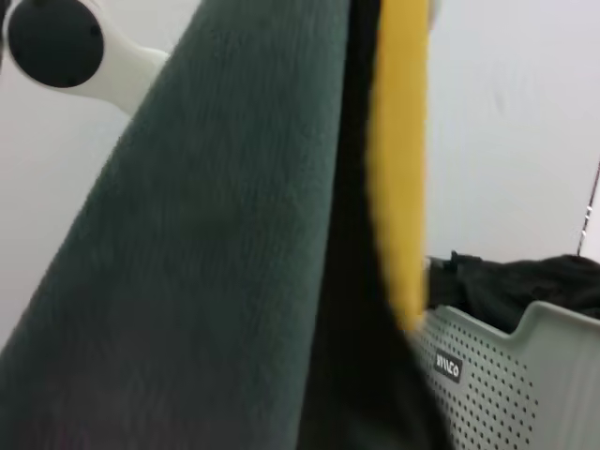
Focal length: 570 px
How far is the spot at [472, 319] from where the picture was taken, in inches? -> 21.0in.
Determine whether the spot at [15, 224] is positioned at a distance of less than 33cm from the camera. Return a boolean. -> False
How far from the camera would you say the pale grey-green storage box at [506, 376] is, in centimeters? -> 47.7cm.
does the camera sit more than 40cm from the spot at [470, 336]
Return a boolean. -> True
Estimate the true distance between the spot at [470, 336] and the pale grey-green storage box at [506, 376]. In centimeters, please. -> 6.5cm.
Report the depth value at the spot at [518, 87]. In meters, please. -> 0.799m.
